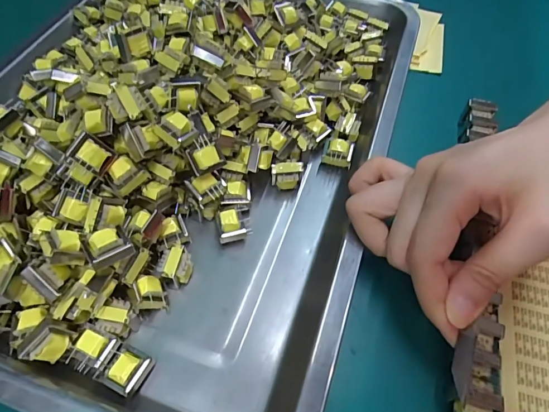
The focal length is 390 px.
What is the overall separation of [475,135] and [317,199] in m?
0.12

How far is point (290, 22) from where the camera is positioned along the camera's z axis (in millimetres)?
289

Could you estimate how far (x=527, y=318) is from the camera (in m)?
0.22

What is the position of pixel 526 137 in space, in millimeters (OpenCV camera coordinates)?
(122, -33, 186)

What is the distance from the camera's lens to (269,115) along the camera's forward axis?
256 millimetres

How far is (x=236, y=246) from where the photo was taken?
233 mm

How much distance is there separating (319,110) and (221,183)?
0.10 metres

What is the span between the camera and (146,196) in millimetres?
217

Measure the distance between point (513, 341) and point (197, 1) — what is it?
0.994ft

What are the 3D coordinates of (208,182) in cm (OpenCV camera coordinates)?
(-3.8, -1.3, 22.2)

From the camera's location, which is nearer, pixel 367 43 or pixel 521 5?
pixel 367 43

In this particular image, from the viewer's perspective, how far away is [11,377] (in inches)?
6.94

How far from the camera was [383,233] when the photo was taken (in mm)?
210

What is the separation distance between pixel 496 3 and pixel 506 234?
48.9 cm

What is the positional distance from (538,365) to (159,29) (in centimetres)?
29.8

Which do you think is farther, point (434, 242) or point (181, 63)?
point (181, 63)

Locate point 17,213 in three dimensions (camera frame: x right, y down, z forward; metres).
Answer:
(-0.140, 0.004, 0.211)

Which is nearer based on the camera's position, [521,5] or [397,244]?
[397,244]

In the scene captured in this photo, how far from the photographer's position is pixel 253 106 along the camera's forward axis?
0.24 metres

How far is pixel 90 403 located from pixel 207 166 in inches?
5.00

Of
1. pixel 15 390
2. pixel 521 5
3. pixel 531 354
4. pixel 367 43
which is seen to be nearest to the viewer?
pixel 15 390

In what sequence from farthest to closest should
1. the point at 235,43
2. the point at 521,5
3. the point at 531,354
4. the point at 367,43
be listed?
the point at 521,5 > the point at 367,43 > the point at 235,43 > the point at 531,354

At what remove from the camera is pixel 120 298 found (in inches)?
7.94
